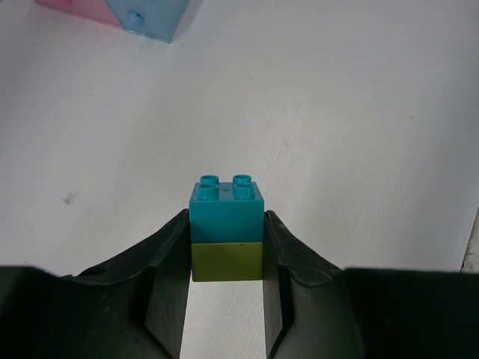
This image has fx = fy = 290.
<question>How wide is the cyan lego at pixel (227, 209) where the fingers would close on it?
[1] 0.012 metres
[2] 0.031 metres
[3] 0.019 metres</question>
<answer>2</answer>
<question>Distance of the cyan lego at pixel (227, 209) relative to the green brick at pixel (217, 262)?
[1] 0.039 metres
[2] 0.025 metres</question>
<answer>2</answer>
<question>please estimate depth for the cyan lego at pixel (227, 209)
[1] 0.185 metres
[2] 0.416 metres
[3] 0.277 metres
[4] 0.123 metres</question>
<answer>4</answer>
